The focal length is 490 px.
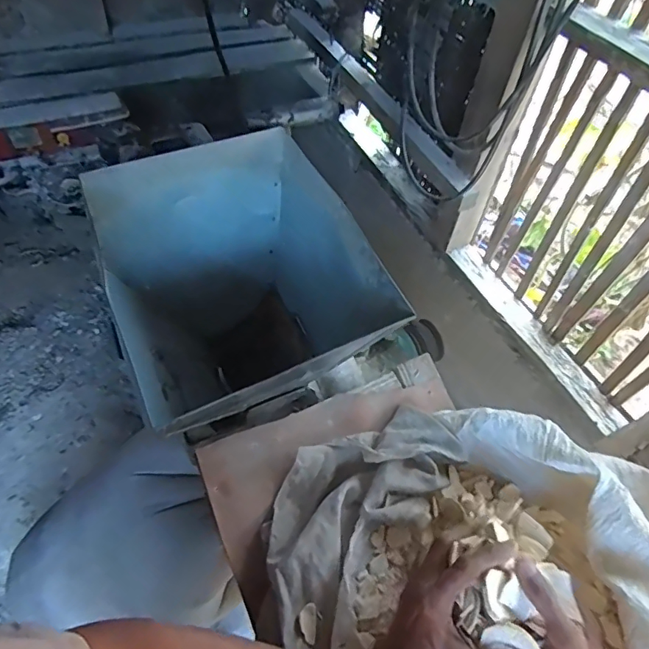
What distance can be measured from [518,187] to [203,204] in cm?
83.5

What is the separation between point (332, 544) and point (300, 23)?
57.49 inches

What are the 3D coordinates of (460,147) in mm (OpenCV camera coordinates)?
(304, -396, 1106)

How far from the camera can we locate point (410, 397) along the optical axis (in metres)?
0.599

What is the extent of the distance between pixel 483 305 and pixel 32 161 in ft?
4.912

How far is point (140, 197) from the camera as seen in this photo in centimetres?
50.2

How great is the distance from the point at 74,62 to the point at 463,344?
1486 mm

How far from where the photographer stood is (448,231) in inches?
51.24

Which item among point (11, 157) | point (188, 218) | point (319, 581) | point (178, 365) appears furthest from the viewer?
point (11, 157)

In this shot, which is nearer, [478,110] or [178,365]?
[178,365]

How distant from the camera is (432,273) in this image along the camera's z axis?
142.5 centimetres

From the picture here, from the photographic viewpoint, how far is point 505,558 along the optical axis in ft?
1.348

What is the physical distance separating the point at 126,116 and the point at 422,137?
40.76 inches

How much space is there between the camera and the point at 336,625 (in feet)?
1.475

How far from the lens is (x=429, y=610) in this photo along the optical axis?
1.287ft

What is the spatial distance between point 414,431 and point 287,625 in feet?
0.761

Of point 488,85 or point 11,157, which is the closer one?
point 488,85

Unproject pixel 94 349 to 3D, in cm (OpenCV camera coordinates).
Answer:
(-73.1, 7.8, 157.2)

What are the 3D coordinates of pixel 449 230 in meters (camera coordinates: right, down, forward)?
(0.328, -0.245, 1.293)

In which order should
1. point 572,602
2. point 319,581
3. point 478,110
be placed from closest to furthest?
1. point 572,602
2. point 319,581
3. point 478,110

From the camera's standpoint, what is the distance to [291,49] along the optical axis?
1736 mm

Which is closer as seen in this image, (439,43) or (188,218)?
(188,218)

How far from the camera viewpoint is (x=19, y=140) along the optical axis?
1540mm
